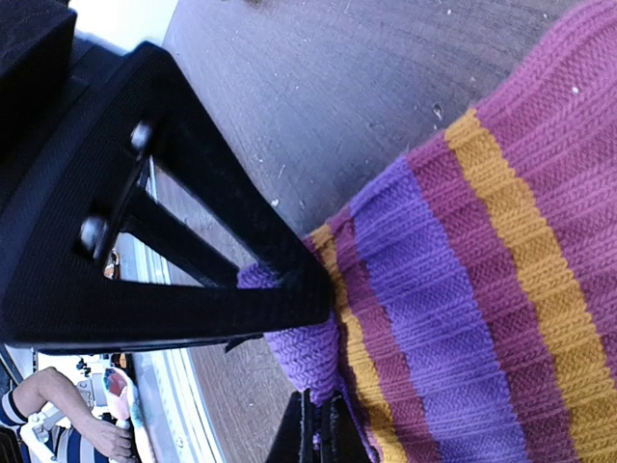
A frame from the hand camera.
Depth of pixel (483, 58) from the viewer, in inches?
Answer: 2.5 in
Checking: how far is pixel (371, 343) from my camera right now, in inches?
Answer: 3.1 in
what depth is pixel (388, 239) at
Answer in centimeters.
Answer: 7.4 cm
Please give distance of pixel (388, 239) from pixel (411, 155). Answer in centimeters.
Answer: 2.0 cm
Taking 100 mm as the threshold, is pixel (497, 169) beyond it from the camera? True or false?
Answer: False
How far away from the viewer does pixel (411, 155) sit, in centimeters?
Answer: 6.9 cm
